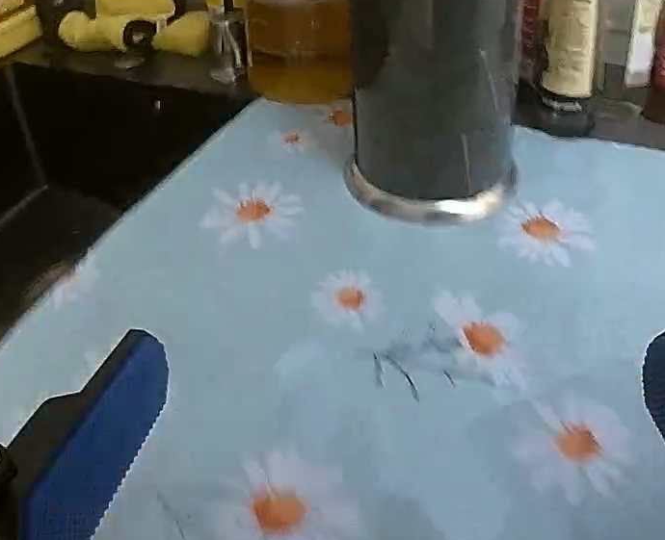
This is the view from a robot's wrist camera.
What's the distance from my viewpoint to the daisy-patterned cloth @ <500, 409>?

about 10.4 inches

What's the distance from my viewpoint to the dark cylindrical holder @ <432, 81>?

about 12.1 inches

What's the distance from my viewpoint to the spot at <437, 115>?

about 12.7 inches

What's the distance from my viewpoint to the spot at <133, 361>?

about 4.1 inches

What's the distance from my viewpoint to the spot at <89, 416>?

about 3.4 inches

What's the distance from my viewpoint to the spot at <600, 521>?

about 8.5 inches

